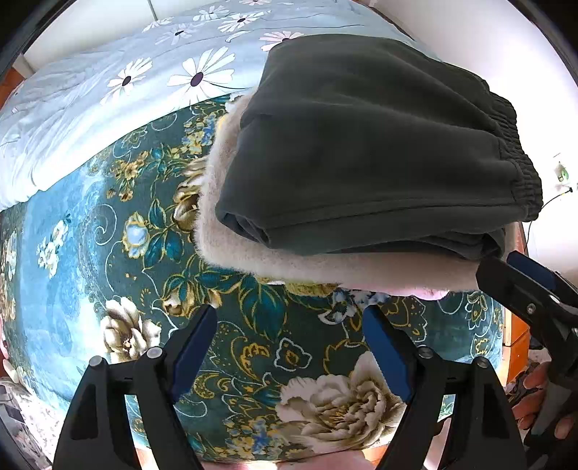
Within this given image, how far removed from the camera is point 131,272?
1.006ft

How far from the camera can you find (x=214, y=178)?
0.156 m

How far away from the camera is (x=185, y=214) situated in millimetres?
330

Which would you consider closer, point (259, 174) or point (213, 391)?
point (259, 174)

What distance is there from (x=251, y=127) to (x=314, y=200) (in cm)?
5.7

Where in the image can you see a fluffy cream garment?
(325, 264)

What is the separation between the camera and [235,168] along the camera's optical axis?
0.381 ft

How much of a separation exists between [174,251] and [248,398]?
251 mm

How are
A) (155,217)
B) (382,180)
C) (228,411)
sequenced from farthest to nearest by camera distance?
(155,217) > (228,411) > (382,180)

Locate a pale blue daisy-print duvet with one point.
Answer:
(108, 90)

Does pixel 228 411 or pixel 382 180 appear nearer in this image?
pixel 382 180

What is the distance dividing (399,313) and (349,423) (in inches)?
7.66

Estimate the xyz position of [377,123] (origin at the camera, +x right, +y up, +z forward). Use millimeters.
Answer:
(46, 59, 100)

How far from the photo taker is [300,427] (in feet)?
0.808

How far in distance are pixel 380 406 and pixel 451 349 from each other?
0.534 ft

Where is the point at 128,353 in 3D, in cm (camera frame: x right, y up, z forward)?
(-28.1, -20.1, 27.1)

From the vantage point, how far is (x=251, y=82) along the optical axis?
381mm

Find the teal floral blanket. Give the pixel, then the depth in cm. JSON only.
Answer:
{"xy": [108, 253], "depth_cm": 31.6}

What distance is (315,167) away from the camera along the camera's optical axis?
0.110 meters

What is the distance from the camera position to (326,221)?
0.368 ft
